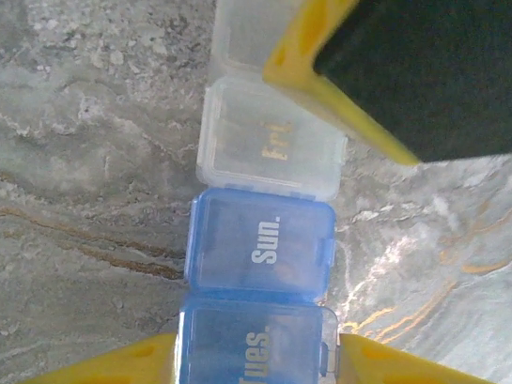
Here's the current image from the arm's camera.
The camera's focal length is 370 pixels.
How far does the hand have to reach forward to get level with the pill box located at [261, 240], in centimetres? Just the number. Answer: 1.9
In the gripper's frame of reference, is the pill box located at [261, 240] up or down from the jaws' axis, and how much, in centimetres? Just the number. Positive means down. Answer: -2.3
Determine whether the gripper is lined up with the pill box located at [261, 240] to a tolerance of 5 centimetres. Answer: Yes.
